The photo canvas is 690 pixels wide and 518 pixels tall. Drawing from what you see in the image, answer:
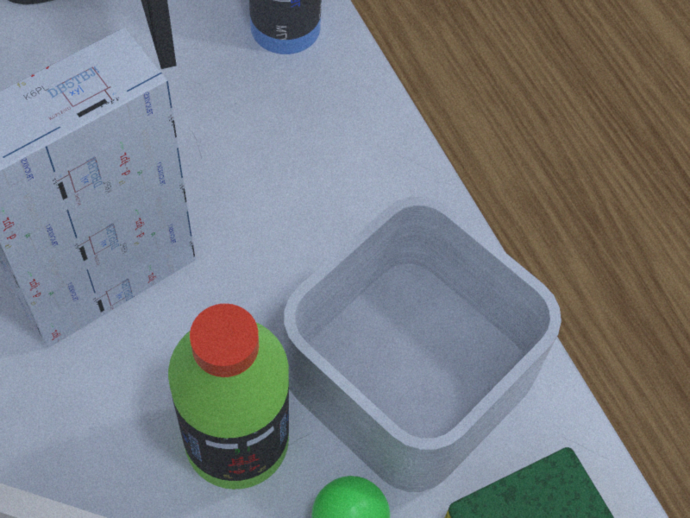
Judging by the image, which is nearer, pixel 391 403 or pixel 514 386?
pixel 514 386

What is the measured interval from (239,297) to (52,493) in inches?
5.88

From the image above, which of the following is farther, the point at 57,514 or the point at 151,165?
the point at 151,165

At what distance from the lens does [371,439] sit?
1.940 ft

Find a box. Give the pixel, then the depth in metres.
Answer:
(90, 186), 0.554 metres

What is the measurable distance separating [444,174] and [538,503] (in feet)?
0.73

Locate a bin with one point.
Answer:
[417,341]

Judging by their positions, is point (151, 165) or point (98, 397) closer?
point (151, 165)

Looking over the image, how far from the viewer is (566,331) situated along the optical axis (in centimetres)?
140.6

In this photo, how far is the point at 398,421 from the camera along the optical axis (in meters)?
0.64

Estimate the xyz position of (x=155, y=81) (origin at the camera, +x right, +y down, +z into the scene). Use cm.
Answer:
(-8.5, -8.0, 52.6)

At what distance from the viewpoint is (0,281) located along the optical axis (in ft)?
2.20

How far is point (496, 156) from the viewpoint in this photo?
1.52 m

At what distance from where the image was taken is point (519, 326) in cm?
64.4

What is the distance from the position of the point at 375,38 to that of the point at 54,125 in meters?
1.13

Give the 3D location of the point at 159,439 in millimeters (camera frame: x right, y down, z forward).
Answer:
(-100, 98, 630)

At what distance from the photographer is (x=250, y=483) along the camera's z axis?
61.4cm

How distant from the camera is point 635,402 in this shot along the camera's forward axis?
1.37 m

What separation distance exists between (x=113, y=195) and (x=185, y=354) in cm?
9.4
